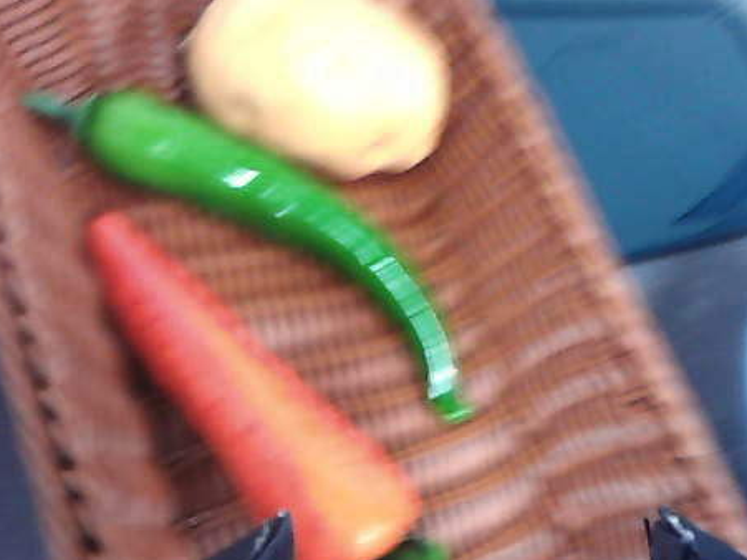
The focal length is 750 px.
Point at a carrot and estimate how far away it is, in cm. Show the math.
Location: (293, 458)
Edges: (89, 231), (382, 554)
Size in the image = √((382 − 89)² + (554 − 231)²) = 436 px
Physical size ≈ 13.9 cm
Depth = focal length × physical size / size in the image = 750 × 13.9 / 436 = 23.9 cm
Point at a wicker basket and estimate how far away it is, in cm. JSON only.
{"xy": [588, 434], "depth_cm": 28.2}
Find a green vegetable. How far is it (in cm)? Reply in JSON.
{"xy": [158, 144], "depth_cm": 24.5}
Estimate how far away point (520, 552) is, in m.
0.281
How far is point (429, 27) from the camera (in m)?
0.311
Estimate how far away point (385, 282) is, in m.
0.278
